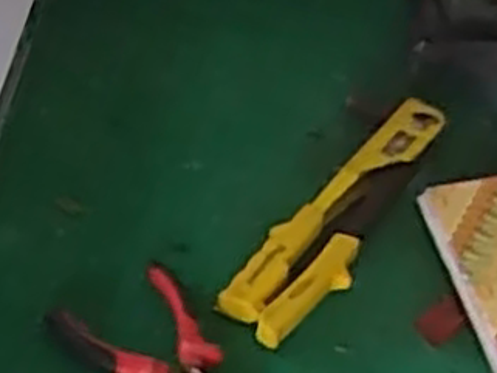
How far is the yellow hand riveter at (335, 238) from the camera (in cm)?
75.8
